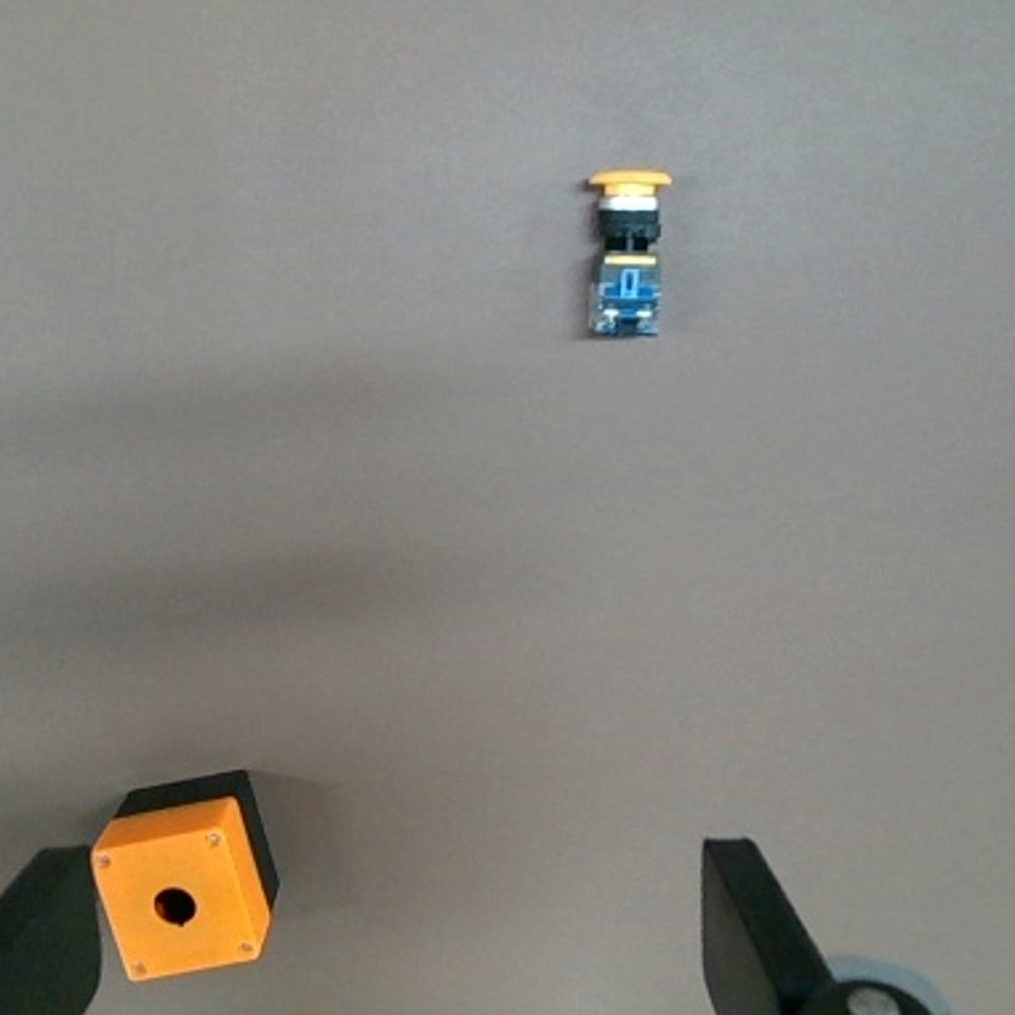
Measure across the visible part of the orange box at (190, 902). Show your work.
Physical size ~ 9.7 cm
Edge pixels: (168, 784), (202, 967)
Apparent size = sqrt((202 - 168)**2 + (967 - 784)**2) = 186 px
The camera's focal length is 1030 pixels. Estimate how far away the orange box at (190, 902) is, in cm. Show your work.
Distance from the camera = focal length * physical size / apparent size = 1030 * 9.7 / 186 = 53.7 cm
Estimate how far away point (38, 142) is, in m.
0.507
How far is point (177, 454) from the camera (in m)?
0.540
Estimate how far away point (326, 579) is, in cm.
55.5
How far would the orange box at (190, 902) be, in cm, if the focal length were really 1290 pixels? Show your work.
Distance from the camera = focal length * physical size / apparent size = 1290 * 9.7 / 186 = 67.3 cm
